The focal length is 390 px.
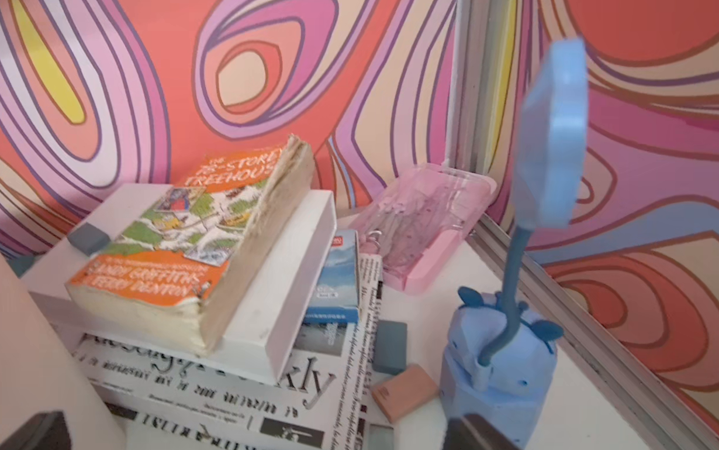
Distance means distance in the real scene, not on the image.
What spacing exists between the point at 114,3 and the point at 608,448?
52.4 cm

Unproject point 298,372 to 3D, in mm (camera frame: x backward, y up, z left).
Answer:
(-296, -103, 47)

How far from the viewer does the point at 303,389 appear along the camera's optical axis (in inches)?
11.23

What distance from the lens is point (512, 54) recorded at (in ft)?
1.528

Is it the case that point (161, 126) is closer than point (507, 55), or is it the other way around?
point (161, 126)

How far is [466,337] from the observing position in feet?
0.874

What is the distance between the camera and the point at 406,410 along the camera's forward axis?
314 millimetres

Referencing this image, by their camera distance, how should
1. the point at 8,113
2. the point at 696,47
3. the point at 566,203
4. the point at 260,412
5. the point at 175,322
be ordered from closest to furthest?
the point at 566,203
the point at 175,322
the point at 260,412
the point at 696,47
the point at 8,113

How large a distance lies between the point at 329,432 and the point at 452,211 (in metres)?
0.293

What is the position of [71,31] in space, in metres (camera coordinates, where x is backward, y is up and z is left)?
(-0.337, 0.184, 0.290)

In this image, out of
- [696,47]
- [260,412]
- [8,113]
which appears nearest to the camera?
[260,412]

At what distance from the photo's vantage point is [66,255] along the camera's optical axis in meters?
0.324

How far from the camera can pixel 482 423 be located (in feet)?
0.313

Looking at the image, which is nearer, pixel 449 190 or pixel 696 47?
pixel 696 47

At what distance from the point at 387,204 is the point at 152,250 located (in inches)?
11.40

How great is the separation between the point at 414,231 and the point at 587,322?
171mm

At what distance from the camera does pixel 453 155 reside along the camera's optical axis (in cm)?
55.8

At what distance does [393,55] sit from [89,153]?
37.2 cm

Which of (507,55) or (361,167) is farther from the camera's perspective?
(361,167)

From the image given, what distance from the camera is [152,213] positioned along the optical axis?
319mm

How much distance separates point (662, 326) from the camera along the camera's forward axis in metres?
0.385

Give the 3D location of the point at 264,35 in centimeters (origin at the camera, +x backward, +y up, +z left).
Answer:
(-41.0, 19.2, 10.4)

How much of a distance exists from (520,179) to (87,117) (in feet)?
1.445
